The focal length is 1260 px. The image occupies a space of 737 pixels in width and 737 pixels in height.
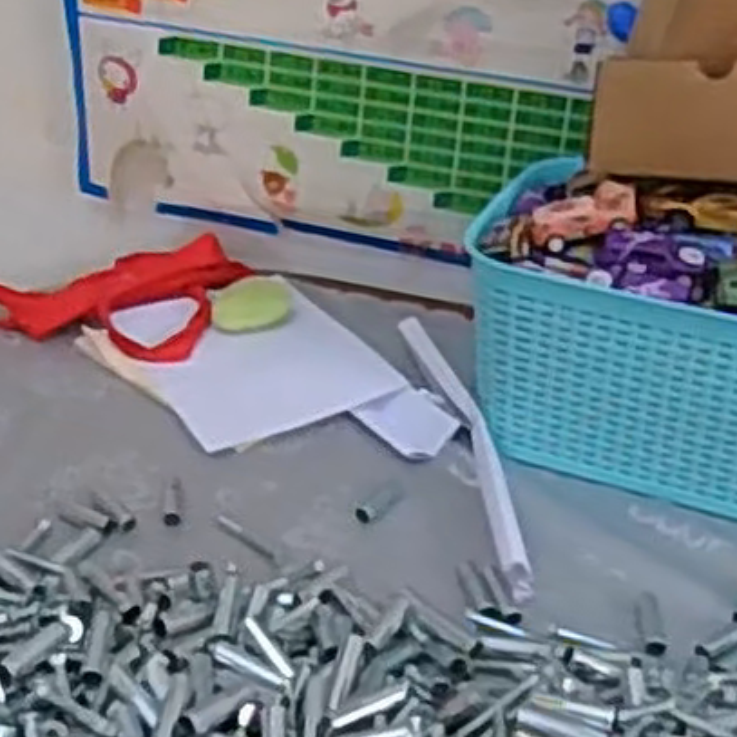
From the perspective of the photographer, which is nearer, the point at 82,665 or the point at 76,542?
the point at 82,665

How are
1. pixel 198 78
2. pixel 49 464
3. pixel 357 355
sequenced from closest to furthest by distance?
1. pixel 49 464
2. pixel 357 355
3. pixel 198 78

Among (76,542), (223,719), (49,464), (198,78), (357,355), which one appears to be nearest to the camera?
(223,719)

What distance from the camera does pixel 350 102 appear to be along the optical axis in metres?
0.961

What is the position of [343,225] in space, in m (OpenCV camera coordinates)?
(-0.021, -0.115, 1.013)

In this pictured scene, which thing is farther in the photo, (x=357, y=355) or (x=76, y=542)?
(x=357, y=355)

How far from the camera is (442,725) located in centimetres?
57.5

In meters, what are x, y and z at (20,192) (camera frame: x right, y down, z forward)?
(-0.324, -0.164, 1.166)

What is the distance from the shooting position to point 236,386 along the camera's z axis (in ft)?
2.878

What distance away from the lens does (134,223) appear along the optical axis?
1.085 m

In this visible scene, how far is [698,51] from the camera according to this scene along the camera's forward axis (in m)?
0.724

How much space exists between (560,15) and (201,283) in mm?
340

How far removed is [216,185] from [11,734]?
568 mm

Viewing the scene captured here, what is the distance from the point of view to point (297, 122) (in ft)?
3.223

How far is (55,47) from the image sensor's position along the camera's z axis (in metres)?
1.088

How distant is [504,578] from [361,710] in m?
0.147

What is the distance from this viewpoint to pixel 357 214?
100.6cm

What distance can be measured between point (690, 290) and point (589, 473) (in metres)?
0.137

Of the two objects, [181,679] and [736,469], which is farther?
[736,469]

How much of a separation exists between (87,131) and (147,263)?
0.467 ft

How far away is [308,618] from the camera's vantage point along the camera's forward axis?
0.663 m

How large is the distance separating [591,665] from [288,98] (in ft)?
1.729

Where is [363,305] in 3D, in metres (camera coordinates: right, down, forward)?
(-0.004, -0.049, 0.973)
